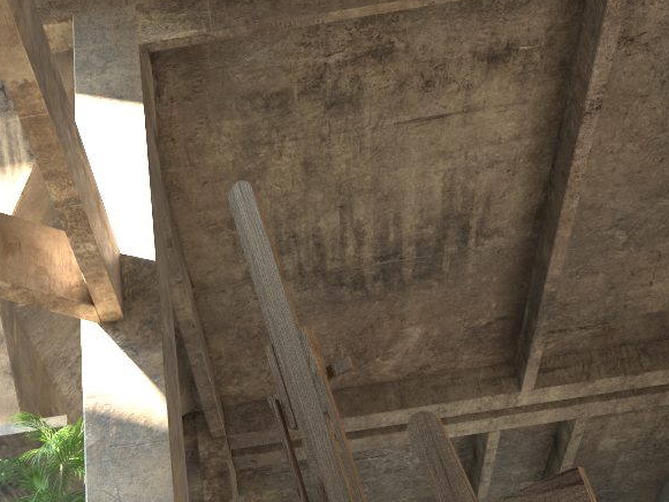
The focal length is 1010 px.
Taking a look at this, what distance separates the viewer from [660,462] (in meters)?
19.3

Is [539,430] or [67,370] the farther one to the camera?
[539,430]

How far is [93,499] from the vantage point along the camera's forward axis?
661 centimetres

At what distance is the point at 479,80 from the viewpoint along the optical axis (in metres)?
11.4

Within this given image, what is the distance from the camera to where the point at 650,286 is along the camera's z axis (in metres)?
14.8

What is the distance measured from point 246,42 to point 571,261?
5.87 meters

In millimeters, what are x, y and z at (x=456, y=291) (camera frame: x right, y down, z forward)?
(1671, 577, 14195)

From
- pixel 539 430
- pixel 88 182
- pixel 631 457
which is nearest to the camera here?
pixel 88 182

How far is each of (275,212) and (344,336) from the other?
9.50 feet

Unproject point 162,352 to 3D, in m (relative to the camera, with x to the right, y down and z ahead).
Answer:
(-1.26, 0.74, 7.36)

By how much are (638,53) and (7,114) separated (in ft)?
21.6

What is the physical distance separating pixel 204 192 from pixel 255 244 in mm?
10514

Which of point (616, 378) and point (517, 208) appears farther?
point (616, 378)

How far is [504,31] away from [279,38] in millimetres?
2313

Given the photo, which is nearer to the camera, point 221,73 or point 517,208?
point 221,73

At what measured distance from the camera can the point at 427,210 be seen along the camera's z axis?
12824mm

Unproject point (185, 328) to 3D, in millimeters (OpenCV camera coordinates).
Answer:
(-1910, 987, 12964)

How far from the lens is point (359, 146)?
38.8 ft

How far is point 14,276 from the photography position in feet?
23.4

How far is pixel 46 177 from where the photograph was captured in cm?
638

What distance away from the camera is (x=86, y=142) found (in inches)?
347

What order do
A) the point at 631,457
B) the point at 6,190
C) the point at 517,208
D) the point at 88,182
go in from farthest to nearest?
the point at 631,457, the point at 517,208, the point at 6,190, the point at 88,182

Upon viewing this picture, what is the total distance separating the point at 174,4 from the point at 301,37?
1350 mm
